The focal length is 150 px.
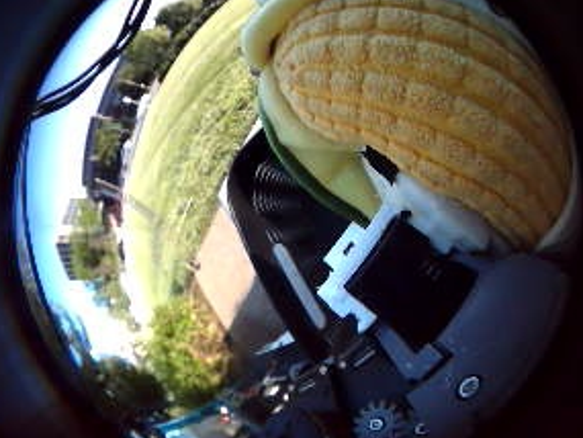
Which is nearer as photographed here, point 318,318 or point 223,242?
point 318,318

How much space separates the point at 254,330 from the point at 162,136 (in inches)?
158.37

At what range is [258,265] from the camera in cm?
14.2

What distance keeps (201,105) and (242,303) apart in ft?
7.885

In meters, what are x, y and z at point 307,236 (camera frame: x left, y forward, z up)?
(-0.024, 0.225, -0.026)

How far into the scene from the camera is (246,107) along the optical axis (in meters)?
1.073

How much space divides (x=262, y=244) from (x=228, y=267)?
130.7 cm

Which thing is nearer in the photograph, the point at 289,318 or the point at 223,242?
the point at 289,318

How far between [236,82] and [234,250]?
163.3 cm

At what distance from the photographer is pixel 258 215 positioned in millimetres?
178

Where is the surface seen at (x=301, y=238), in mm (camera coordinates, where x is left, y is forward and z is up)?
(-14, 214, -27)

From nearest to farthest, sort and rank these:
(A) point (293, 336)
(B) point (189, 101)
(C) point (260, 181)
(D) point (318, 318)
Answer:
(A) point (293, 336) → (D) point (318, 318) → (C) point (260, 181) → (B) point (189, 101)

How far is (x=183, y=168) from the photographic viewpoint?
1760 millimetres

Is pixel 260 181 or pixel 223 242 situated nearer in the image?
pixel 260 181

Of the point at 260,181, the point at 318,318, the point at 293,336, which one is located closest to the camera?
the point at 293,336

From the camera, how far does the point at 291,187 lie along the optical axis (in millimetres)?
230

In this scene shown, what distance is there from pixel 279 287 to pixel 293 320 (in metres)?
0.035

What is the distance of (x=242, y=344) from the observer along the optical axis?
1.313 meters

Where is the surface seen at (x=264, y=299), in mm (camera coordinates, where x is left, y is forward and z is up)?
(200, 1086, -605)

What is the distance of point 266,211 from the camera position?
0.190 meters

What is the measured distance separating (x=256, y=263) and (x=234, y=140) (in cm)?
130.2

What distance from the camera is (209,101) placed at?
4.777 feet

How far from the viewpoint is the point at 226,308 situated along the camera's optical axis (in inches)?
54.31
